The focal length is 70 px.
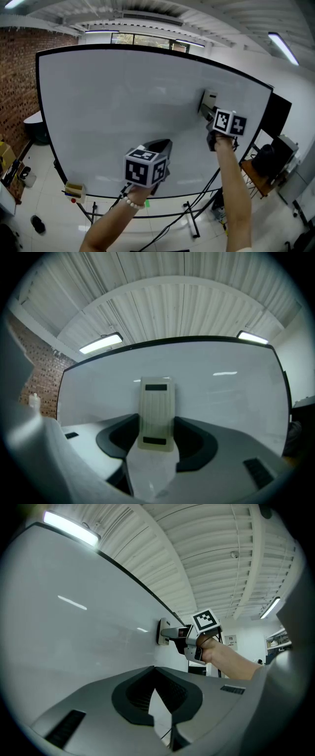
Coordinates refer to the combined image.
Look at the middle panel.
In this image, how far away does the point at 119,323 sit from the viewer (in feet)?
3.935

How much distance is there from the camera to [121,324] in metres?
1.247

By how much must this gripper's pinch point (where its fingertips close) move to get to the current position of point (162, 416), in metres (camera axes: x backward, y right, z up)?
(0.016, 0.015, 0.000)

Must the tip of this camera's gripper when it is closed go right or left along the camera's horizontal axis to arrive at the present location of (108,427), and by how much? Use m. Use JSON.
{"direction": "left", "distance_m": 0.032}

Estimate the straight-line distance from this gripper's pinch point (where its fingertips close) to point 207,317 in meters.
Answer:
1.781

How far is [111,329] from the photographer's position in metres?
1.312

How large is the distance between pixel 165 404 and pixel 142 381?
4.4 cm

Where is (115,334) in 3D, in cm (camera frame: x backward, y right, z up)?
(-99.0, -63.2, 65.5)

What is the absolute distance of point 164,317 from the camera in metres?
1.149

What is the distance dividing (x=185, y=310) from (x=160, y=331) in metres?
0.634

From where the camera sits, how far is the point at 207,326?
3.973 ft

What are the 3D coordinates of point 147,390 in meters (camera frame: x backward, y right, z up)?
(-0.102, -0.012, -0.019)

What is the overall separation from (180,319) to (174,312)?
0.633 feet

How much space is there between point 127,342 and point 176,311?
4.402 ft

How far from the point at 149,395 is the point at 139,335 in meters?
1.783

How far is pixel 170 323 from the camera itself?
1.267 meters

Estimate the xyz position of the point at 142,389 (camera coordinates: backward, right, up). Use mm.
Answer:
(-102, -19, -19)

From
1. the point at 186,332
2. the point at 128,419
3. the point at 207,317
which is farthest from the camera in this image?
the point at 186,332

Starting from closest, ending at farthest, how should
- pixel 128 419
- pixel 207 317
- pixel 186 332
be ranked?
pixel 128 419, pixel 207 317, pixel 186 332

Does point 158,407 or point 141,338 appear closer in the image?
point 158,407

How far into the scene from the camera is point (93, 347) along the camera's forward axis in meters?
1.201

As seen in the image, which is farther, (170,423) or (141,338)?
(141,338)

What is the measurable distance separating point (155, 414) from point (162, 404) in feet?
0.050

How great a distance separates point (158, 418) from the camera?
0.296ft

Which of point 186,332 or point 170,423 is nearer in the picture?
point 170,423

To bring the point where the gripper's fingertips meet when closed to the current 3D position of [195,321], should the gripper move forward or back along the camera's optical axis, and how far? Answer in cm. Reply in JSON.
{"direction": "forward", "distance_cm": 104.7}

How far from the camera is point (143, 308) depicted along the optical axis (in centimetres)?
98.2
